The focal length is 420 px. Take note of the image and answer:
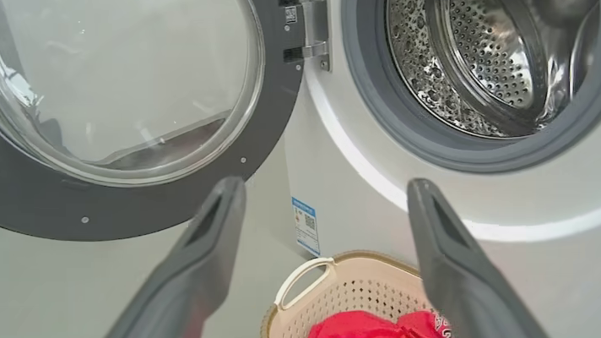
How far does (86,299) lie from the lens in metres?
0.765

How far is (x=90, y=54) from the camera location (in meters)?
0.398

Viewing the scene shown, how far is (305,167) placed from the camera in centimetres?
67.7

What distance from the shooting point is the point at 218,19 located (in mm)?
437

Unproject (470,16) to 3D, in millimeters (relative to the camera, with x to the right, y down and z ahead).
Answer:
(321, -289, 783)

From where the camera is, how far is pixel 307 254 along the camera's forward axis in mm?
824

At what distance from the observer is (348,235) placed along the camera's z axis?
659 mm

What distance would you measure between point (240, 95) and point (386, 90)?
0.201 m

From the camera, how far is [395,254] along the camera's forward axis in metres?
0.593

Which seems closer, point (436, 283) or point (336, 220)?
point (436, 283)

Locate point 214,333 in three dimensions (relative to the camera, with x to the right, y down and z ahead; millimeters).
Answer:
(-140, 268, 672)

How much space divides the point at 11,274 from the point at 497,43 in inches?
41.60

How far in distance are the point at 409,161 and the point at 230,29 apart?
27.2cm

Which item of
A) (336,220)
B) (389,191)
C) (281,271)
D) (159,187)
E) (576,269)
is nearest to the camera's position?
(576,269)

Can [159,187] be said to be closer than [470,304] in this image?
No

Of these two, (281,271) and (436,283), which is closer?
(436,283)

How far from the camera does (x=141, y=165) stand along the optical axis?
454 millimetres

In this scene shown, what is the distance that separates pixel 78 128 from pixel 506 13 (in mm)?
705

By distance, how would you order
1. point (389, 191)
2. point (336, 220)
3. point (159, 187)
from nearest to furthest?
point (159, 187) → point (389, 191) → point (336, 220)

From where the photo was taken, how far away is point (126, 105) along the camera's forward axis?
42.7 cm

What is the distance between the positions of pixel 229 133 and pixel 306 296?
0.242 metres

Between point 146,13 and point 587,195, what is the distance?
460 mm

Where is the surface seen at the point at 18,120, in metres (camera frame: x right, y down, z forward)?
(-0.263, -0.046, 0.391)
